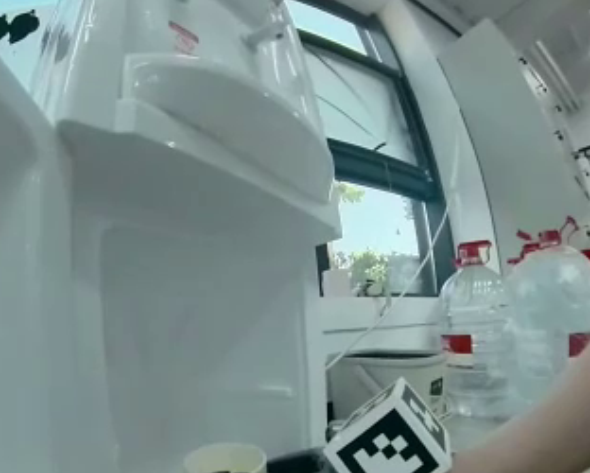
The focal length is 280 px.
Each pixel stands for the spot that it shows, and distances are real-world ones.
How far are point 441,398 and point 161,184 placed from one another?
709 mm

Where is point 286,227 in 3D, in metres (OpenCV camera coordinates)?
(-0.008, -0.009, 0.300)

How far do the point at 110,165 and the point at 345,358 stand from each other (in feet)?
2.160

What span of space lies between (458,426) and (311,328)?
736mm

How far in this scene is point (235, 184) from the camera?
206mm

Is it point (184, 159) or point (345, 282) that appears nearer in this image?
point (184, 159)

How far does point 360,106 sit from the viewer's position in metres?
1.748

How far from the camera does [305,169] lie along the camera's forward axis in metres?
0.269

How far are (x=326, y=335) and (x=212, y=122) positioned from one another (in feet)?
2.331

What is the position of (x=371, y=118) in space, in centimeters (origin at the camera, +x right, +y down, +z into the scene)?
(45.3, -69.9, 176.2)

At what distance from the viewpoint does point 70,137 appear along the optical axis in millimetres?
117

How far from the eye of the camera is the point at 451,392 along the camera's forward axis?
843 mm

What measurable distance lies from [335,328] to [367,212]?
884 millimetres

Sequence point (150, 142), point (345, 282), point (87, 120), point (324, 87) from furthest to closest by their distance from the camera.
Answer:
1. point (324, 87)
2. point (345, 282)
3. point (150, 142)
4. point (87, 120)

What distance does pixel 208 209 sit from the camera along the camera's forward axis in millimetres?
221

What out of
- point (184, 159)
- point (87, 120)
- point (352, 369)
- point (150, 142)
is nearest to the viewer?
point (87, 120)

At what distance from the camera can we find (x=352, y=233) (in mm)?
1458

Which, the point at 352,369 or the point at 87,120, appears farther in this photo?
the point at 352,369

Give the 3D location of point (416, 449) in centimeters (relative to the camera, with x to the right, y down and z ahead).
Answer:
(8.7, 12.8, 14.9)

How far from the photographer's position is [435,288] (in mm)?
1692

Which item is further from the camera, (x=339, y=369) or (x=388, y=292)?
(x=388, y=292)

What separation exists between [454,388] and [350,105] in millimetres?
1510

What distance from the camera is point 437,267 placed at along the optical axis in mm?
1719
